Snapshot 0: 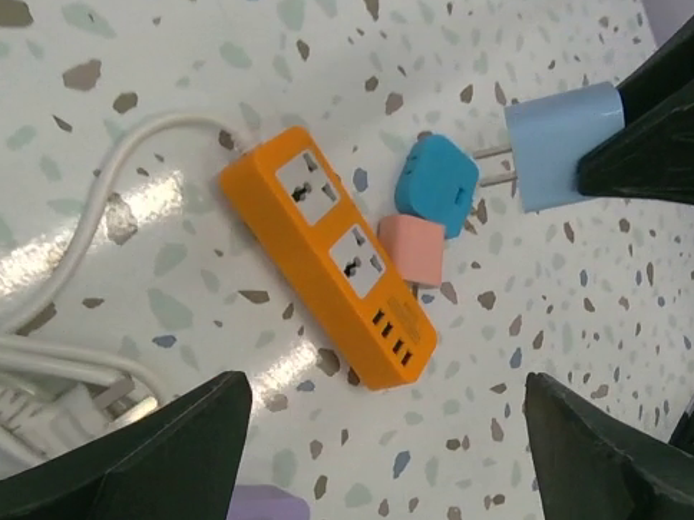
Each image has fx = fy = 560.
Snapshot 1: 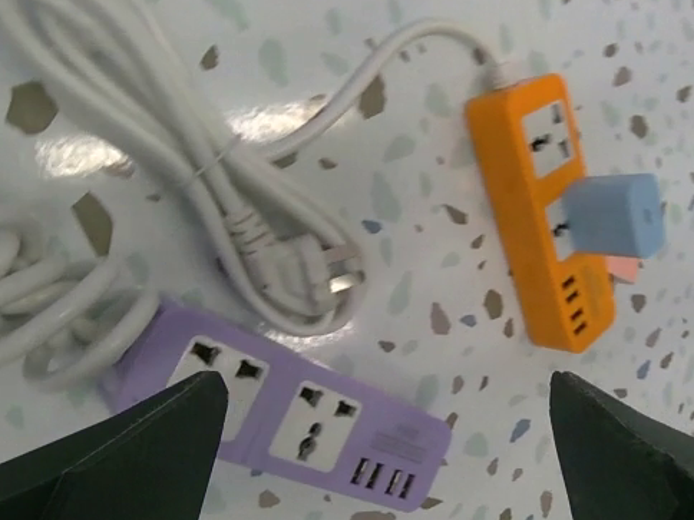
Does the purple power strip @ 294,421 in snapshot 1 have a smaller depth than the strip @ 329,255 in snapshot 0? yep
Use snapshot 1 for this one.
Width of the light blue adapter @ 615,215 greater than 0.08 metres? nope
